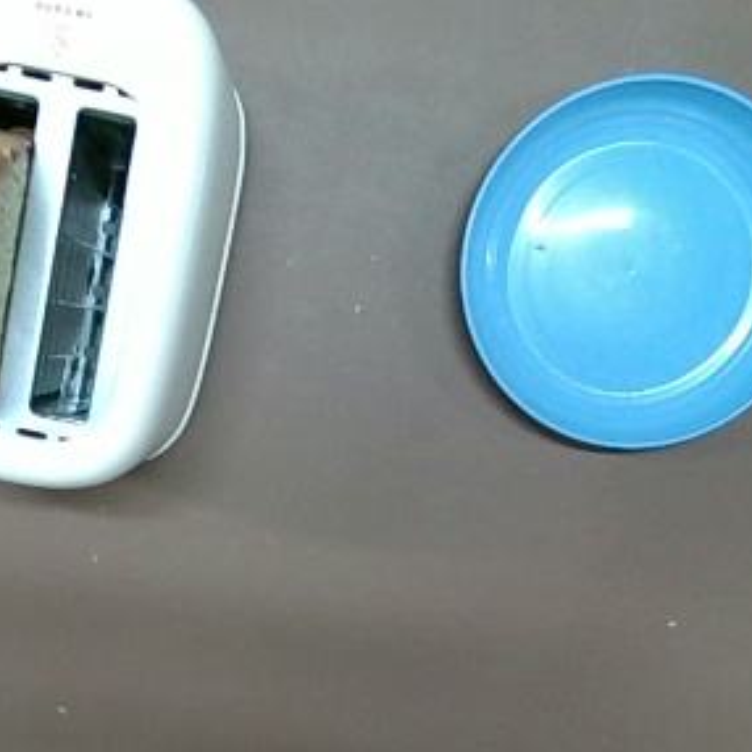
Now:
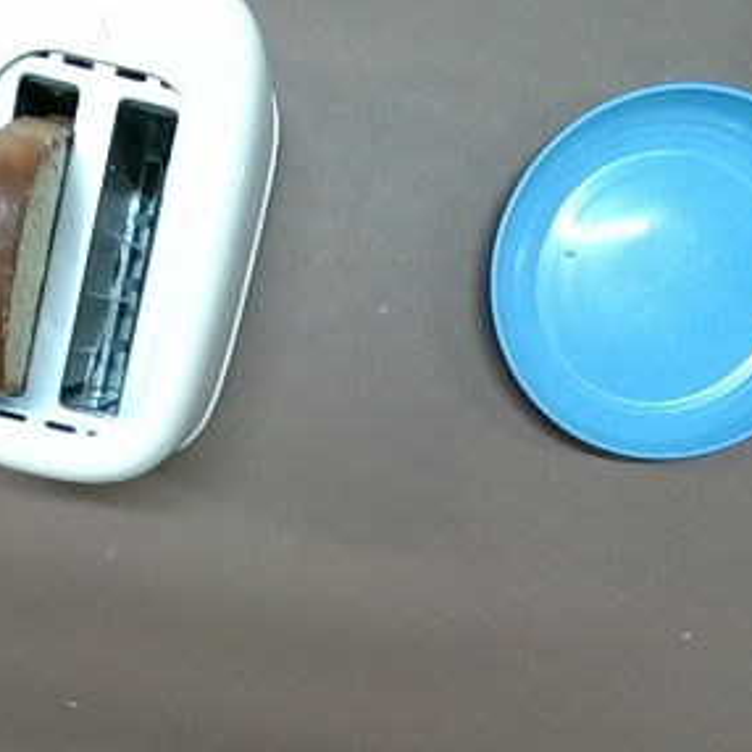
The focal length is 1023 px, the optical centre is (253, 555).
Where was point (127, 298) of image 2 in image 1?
[101, 305]
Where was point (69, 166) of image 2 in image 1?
[31, 177]
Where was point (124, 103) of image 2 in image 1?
[83, 113]
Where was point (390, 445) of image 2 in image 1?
[368, 443]
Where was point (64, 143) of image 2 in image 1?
[25, 154]
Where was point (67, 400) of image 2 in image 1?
[39, 408]
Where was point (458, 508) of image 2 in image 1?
[439, 504]
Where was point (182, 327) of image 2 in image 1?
[148, 331]
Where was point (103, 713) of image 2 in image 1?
[94, 719]
